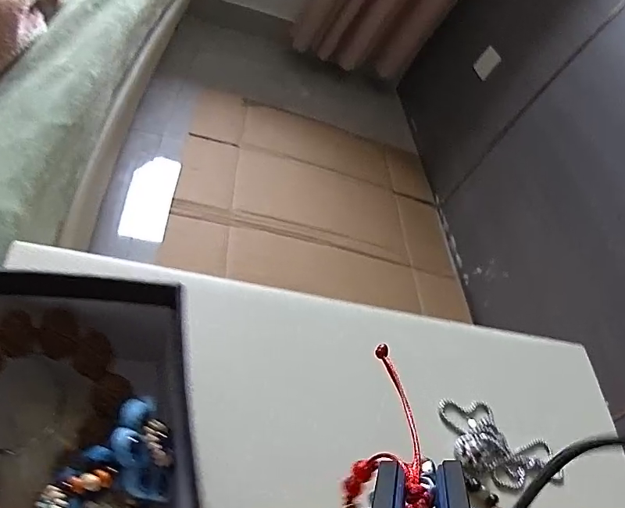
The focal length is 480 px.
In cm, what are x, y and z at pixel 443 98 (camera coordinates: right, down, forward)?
(37.9, -49.6, 140.5)

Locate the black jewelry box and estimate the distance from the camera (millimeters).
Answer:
(55, 447), 165 millimeters

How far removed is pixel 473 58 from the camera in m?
1.311

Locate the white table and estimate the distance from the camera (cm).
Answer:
[287, 402], 23.6 cm

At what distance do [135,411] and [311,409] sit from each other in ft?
0.346

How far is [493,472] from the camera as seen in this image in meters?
0.250

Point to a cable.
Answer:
(537, 479)

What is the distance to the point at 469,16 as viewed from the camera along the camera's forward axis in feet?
4.548

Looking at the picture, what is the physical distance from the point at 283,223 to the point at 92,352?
0.839m

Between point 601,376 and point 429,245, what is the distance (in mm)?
564

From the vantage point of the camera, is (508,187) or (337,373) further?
(508,187)

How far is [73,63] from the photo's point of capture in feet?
1.210

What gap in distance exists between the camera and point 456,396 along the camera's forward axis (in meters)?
0.281

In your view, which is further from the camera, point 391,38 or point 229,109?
point 391,38

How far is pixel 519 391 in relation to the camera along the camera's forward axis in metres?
0.304

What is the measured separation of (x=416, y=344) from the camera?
0.981ft

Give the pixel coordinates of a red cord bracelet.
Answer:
(416,491)

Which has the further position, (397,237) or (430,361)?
(397,237)

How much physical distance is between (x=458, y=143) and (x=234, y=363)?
1171 mm

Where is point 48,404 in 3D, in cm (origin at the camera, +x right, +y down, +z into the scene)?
(-10.9, 5.2, 16.6)

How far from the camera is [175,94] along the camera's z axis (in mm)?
1170
